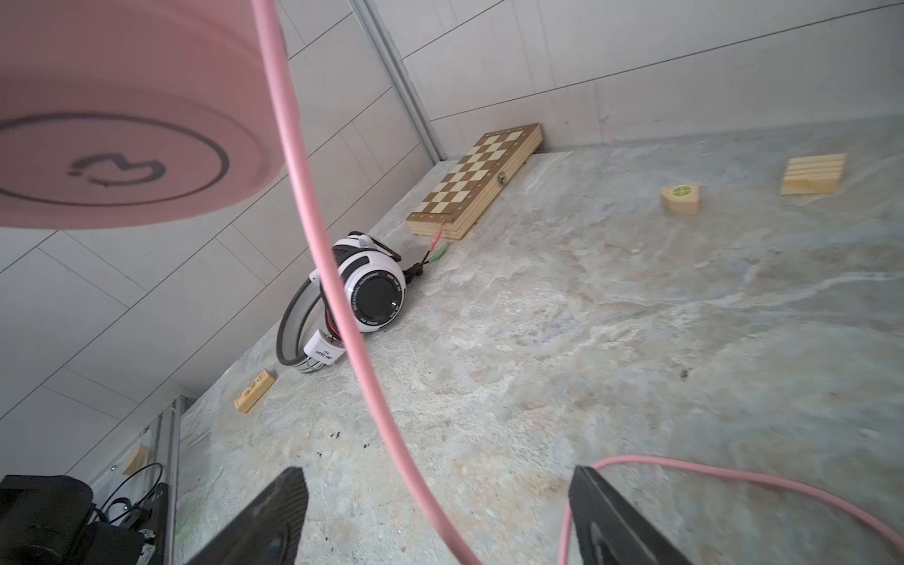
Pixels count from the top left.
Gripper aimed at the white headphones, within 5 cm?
no
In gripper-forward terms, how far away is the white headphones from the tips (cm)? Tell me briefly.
Approx. 28.6 cm.
